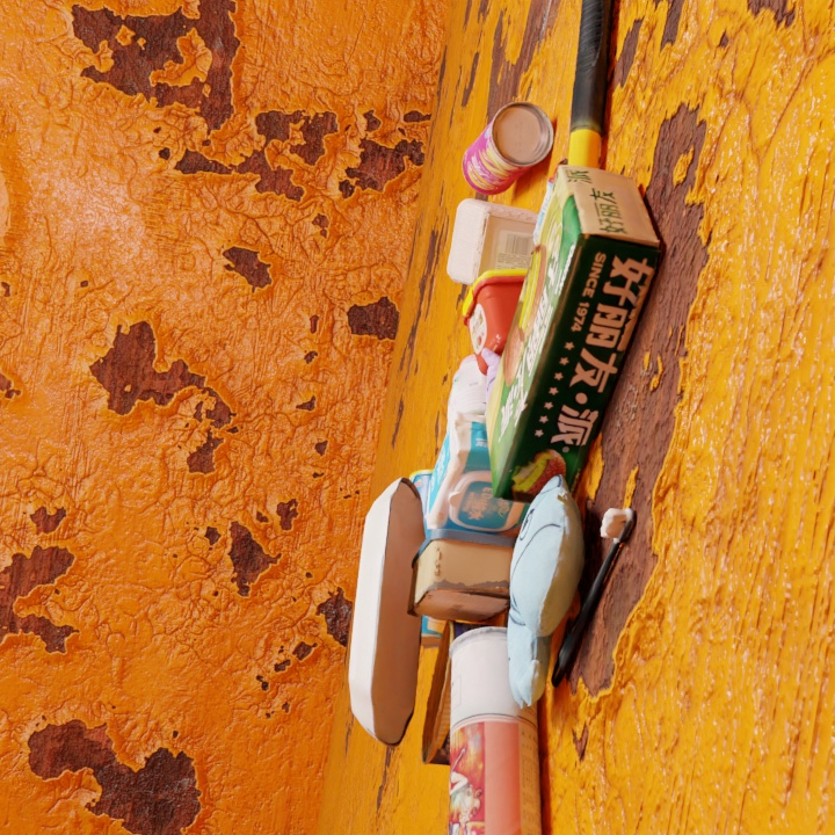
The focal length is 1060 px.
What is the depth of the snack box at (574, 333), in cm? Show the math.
Edge pixels: (615, 174), (527, 501)
Physical size across the view ≈ 25.5 cm
Size in the image = √((615 − 527)² + (501 − 174)²) = 339 px
Depth = focal length × physical size / size in the image = 1060 × 25.5 / 339 = 79.7 cm
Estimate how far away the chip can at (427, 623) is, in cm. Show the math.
Edge pixels: (420, 470), (433, 648)
Physical size across the view ≈ 21.9 cm
Size in the image = √((433 − 420)² + (648 − 470)²) = 178 px
Depth = focal length × physical size / size in the image = 1060 × 21.9 / 178 = 130.4 cm
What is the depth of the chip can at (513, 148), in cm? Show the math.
Edge pixels: (470, 186), (544, 113)
Physical size across the view ≈ 12.0 cm
Size in the image = √((544 − 470)² + (186 − 113)²) = 104 px
Depth = focal length × physical size / size in the image = 1060 × 12.0 / 104 = 122.3 cm
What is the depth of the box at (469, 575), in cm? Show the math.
Edge pixels: (414, 575), (510, 575)
Physical size across the view ≈ 9.1 cm
Size in the image = 510 − 414 = 96 px
Depth = focal length × physical size / size in the image = 1060 × 9.1 / 96 = 100.5 cm
